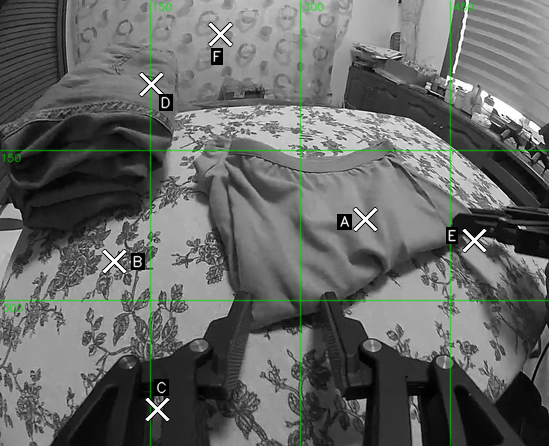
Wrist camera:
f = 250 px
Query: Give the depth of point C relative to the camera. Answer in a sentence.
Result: Measured from the camera, point C is 7.8cm away.
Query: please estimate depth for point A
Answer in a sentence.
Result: The distance from the camera to point A is 15.8cm.
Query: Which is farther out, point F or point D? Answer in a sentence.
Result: Out of point F and point D, the one further from the camera is point F.
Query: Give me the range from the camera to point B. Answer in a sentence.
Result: The distance between the lens and point B is 14.2cm.
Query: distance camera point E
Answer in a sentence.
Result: The distance between the lens and point E is 18.9cm.
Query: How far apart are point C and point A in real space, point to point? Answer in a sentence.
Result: The distance separating point C and point A is roughly 16.5cm.
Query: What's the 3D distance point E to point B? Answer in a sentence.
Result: The direct distance between point E and point B works out to 31.8cm.
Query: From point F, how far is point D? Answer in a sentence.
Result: The direct distance between point F and point D works out to 185.7cm.
